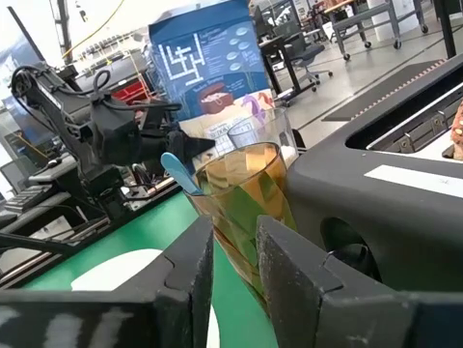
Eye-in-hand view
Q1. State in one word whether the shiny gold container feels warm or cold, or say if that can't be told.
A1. Unknown

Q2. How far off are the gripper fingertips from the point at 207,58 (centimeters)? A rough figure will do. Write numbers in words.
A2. Forty-five centimetres.

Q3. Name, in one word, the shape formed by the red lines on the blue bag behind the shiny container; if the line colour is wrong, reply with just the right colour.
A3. White

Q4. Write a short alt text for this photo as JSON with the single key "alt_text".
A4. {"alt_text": "A tilted view past dark gripper fingers of a shiny gold container on a green surface, with robotic equipment and a workspace behind it."}

